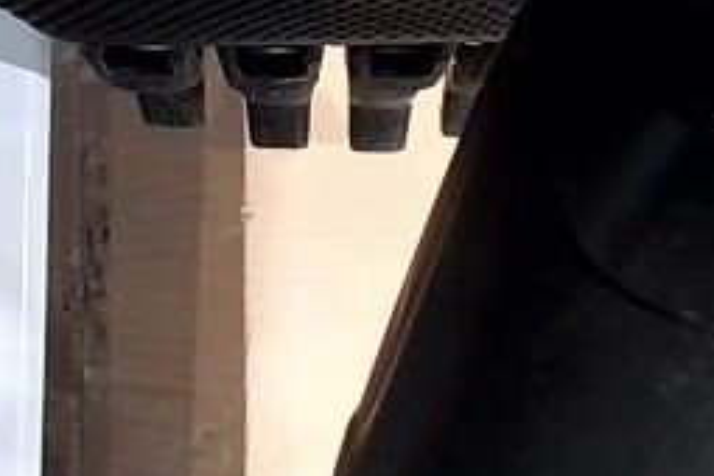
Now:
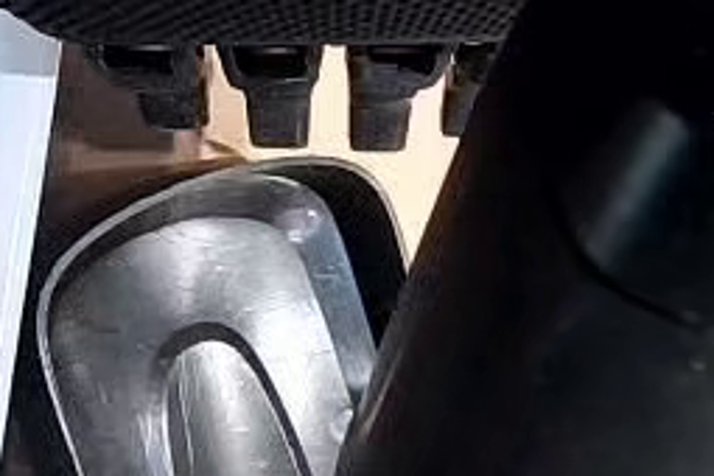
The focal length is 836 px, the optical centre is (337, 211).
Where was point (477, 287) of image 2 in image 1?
on the gripper
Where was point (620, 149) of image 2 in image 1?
on the gripper
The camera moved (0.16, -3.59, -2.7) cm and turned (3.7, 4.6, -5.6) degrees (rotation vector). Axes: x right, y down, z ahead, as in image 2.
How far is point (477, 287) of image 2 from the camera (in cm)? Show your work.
In image 1: it moves with the camera, so can't triangulate
Depth ≈ 6.2 cm
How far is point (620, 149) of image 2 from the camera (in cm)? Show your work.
In image 1: it moves with the camera, so can't triangulate
Depth ≈ 5.4 cm
